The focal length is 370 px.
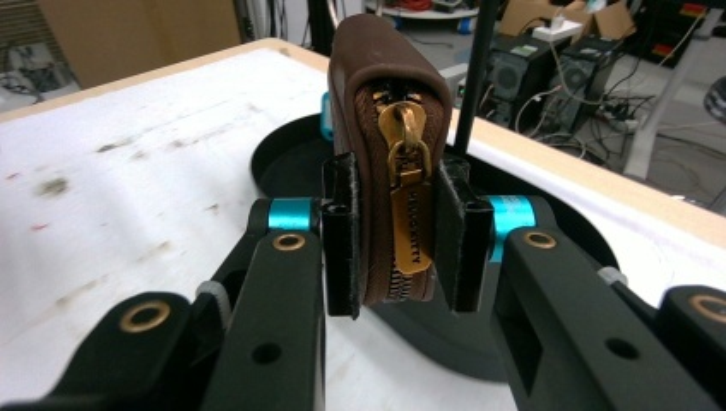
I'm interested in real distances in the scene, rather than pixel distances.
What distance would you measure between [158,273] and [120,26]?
5.534 feet

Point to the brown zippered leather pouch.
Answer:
(389, 129)

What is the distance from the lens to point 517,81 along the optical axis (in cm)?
138.5

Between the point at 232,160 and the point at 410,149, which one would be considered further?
the point at 232,160

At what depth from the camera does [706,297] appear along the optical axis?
0.061 m

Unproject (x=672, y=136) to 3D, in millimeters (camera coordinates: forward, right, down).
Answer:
(1548, 1305, -295)

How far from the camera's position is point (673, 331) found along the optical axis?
6.0cm

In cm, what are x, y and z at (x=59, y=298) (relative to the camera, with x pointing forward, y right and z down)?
(24.6, -20.2, 6.2)

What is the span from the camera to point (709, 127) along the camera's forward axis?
1.591 metres

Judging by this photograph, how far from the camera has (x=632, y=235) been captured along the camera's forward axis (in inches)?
11.22

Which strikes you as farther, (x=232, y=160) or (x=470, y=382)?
(x=232, y=160)

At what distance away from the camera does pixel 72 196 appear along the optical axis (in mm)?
325

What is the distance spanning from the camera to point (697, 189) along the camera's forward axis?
1283 mm

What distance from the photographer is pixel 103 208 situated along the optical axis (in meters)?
0.313

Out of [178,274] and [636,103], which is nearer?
[178,274]

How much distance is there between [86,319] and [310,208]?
0.750ft

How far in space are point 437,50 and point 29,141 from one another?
95.47 inches

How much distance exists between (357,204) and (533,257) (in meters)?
0.041
